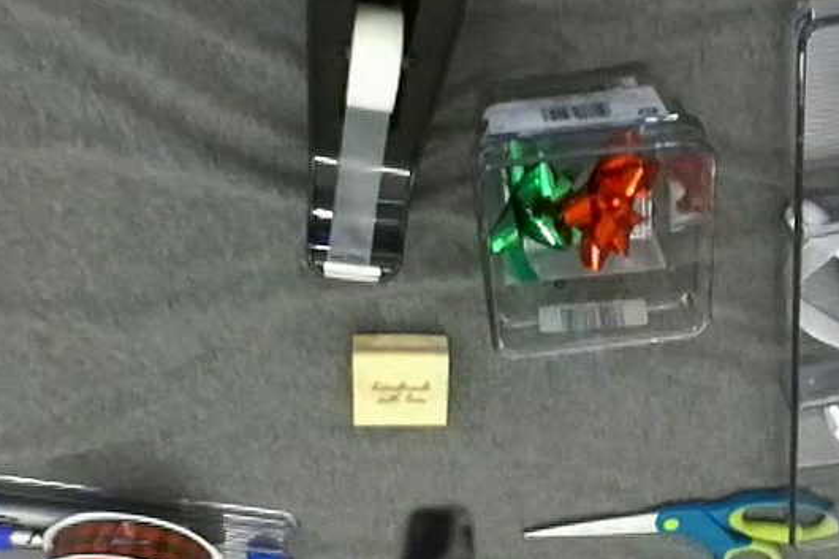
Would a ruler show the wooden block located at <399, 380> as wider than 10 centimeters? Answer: No
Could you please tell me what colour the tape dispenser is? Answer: The tape dispenser is black.
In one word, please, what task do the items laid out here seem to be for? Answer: Wrapping
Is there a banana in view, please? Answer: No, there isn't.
